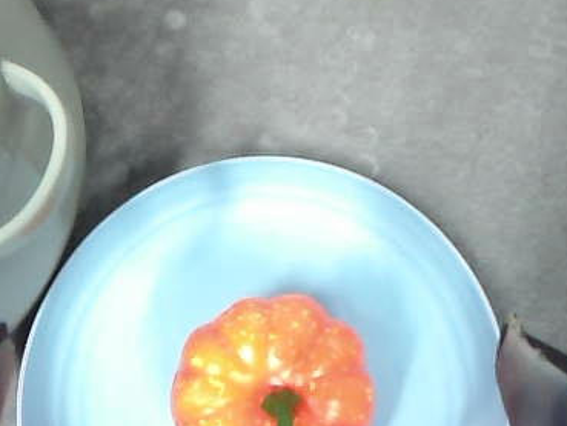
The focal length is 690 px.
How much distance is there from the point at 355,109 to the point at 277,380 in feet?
0.509

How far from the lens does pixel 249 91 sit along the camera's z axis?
35.6 centimetres

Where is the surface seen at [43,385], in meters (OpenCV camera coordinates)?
(-0.103, 0.074, 0.296)

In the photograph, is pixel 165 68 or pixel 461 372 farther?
pixel 165 68

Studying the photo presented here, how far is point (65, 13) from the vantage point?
1.236 ft

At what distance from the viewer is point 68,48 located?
1.212 feet

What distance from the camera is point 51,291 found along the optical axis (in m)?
0.298

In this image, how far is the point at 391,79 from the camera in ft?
1.165

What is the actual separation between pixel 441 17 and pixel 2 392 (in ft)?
1.014

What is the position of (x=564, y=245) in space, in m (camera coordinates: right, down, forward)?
(0.128, 0.015, 0.323)

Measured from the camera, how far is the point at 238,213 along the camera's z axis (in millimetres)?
326

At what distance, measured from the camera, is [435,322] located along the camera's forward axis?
1.012ft

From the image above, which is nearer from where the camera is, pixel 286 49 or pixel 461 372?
pixel 461 372

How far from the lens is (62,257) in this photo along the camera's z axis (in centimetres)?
33.0

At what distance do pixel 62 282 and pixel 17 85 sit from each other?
0.102 metres

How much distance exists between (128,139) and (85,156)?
38 mm

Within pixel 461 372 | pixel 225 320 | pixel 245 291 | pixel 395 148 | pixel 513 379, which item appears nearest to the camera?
pixel 513 379

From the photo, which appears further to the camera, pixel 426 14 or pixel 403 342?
pixel 426 14

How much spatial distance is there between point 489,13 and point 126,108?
7.67 inches

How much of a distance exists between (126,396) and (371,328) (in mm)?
113

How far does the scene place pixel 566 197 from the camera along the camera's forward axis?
1.083 feet

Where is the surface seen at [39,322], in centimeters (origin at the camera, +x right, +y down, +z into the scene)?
(-10.5, 4.7, 29.6)

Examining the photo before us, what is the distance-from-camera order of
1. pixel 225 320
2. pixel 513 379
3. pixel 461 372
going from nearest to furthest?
pixel 513 379
pixel 225 320
pixel 461 372
